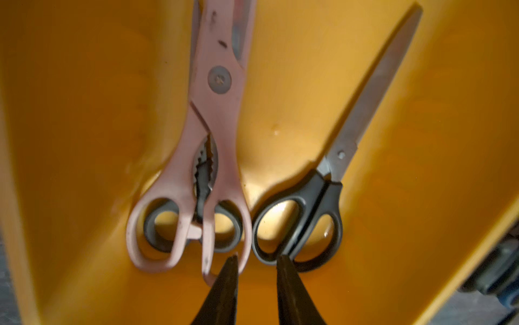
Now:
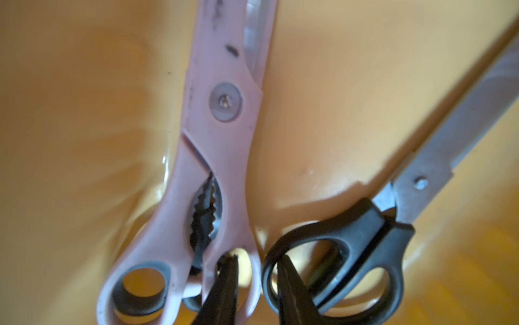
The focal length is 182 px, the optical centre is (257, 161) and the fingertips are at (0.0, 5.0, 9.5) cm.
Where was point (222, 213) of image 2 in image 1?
[218, 166]
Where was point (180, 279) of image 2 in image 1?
[187, 217]
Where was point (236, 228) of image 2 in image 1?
[229, 180]
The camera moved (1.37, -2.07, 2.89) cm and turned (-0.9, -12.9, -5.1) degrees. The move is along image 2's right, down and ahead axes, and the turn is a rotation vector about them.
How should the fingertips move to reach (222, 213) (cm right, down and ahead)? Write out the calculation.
Match in image 1: (218, 166)
Lens distortion: small
Without the rotation = (218, 166) rotated by (0.9, 12.9, 5.1) degrees = (259, 161)
Parallax in y = 161 - 213 = -52 px
Pixels from centre = 161 - 161 = 0 px
Depth = (focal length · move down - pixels from centre · move ahead) / parallax = (182 · (-2.07) - 0 · 2.89) / (-52) = (-376.74 - 0) / (-52) = -376.74 / (-52) = 7.2 cm
Right of the camera = (x - centre x) · depth / focal length = (222 - 257) · 7.2 / 182 = -1.4 cm
Down from the camera = (y - centre y) · depth / focal length = (213 - 161) · 7.2 / 182 = 2.1 cm
From the fingertips = (right, down, depth) - fingertips = (-1.4, 2.1, 7.2) - (0.0, 5.0, 9.5) = (-1.4, -2.9, -2.3) cm
Would the fingertips close on that exact spot? no
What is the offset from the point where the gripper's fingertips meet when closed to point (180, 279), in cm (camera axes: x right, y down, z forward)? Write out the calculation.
Match in image 1: (187, 217)
Lens distortion: small
Without the rotation = (187, 217) rotated by (0.9, 12.9, 5.1) degrees = (227, 206)
Parallax in y = 206 - 279 = -73 px
Pixels from centre = 206 - 161 = 45 px
Depth = (focal length · move down - pixels from centre · move ahead) / parallax = (182 · (-2.07) - 45 · 2.89) / (-73) = (-376.74 - 130.05) / (-73) = -506.79 / (-73) = 6.9 cm
Right of the camera ≈ -2.9 cm
Down from the camera ≈ 4.2 cm
From the fingertips = (right, down, depth) - fingertips = (-2.9, 4.2, 6.9) - (0.0, 5.0, 9.5) = (-2.9, -0.8, -2.6) cm
Would the fingertips close on that exact spot? no
